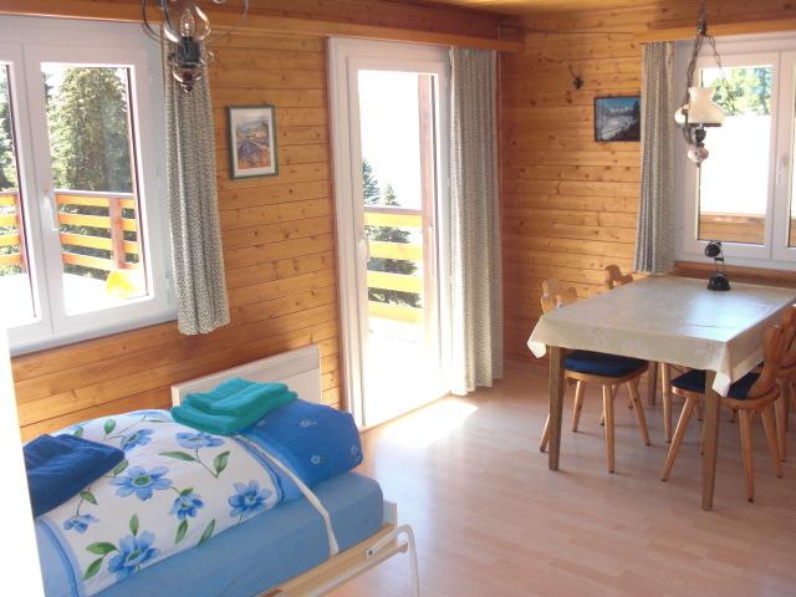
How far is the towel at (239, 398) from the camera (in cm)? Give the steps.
Edges: (185, 396), (296, 396)
True size ~ 40.2 cm
Apparent size = 296 - 185 = 111 px
Focal length ~ 830 px
Depth = focal length * true size / apparent size = 830 * 40.2 / 111 = 300.6 cm
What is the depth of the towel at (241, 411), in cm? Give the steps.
Edges: (180, 423), (291, 390)
True size ~ 41.5 cm
Apparent size = sqrt((291 - 180)**2 + (423 - 390)**2) = 116 px
Depth = focal length * true size / apparent size = 830 * 41.5 / 116 = 296.9 cm
